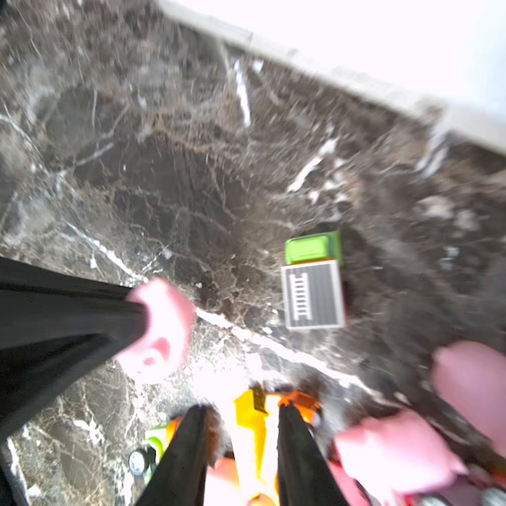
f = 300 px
> Is the gripper's aim off the yellow-and-orange vehicle by no more than 0.03 meters?
no
> What's the approach distance from the fingertips to the yellow-and-orange vehicle? (Unit: metres) A rough figure will do. Reply in plain English.
0.04 meters in the pointing direction.
